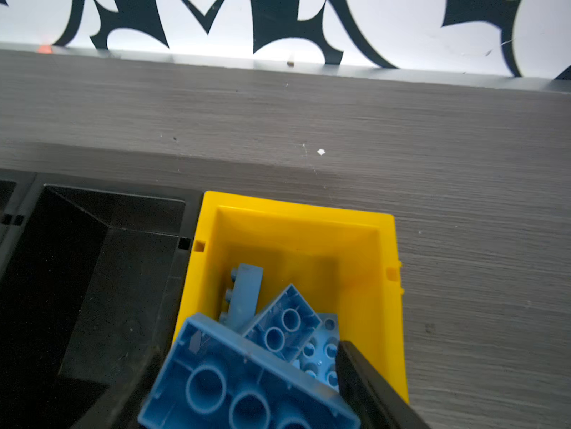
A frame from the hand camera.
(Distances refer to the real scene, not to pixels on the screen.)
The spot at (287, 88) and the spot at (470, 59) are 22.0 cm apart.
The spot at (352, 370) and the spot at (395, 184) are 22.1 cm apart.
The spot at (199, 96) and the spot at (298, 90) are 12.5 cm apart.
In this image, the depth of the spot at (352, 370) is roughly 7.7 cm.
The camera sees the spot at (447, 112) at a depth of 31.6 cm.
Looking through the camera, the spot at (199, 96) is about 29.2 cm away.
From where the picture was taken, the spot at (287, 88) is about 30.8 cm away.
In this image, the depth of the spot at (298, 90) is roughly 30.9 cm.
